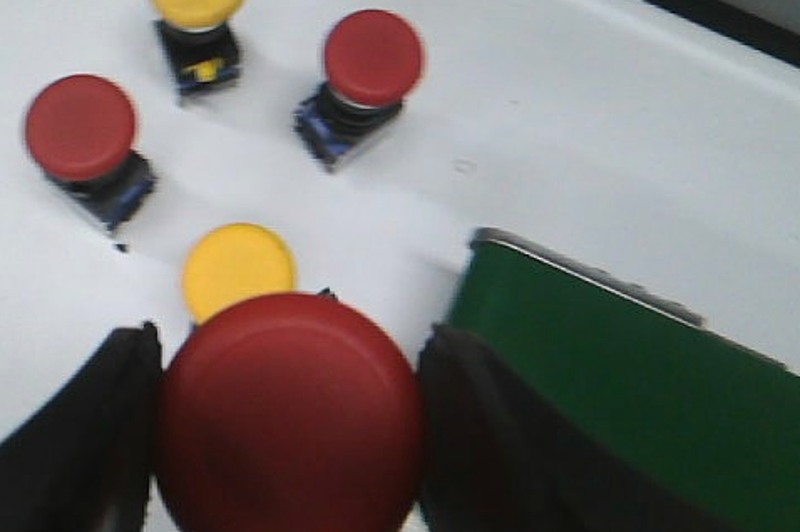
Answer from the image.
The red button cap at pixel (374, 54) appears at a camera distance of 29.6 centimetres.
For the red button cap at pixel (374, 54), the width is 3.5 centimetres.
